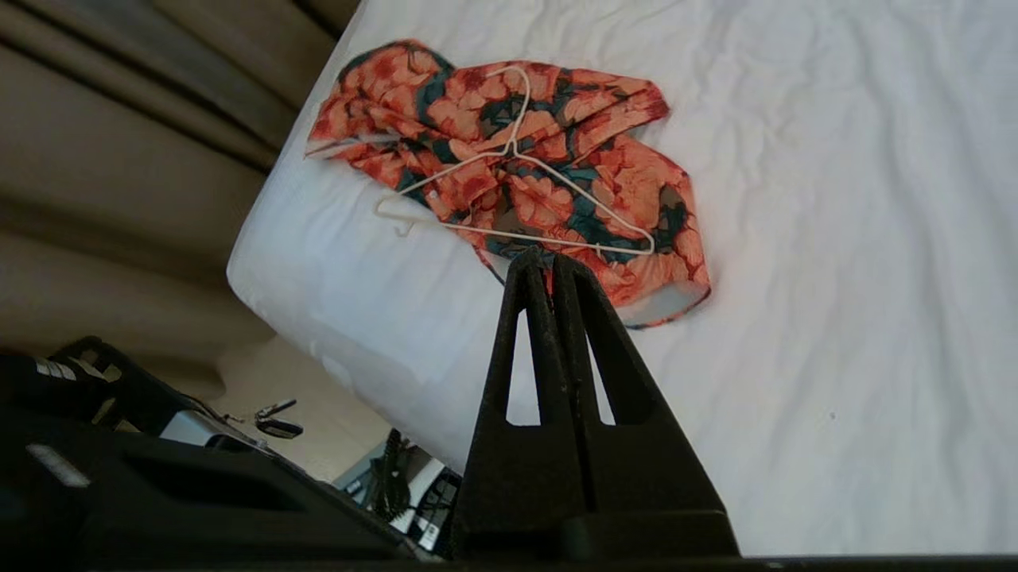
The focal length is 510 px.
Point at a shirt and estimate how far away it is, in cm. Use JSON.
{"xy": [636, 183], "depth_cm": 60.2}
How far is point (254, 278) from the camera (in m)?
0.846
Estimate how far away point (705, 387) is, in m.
0.564
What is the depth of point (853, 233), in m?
0.537
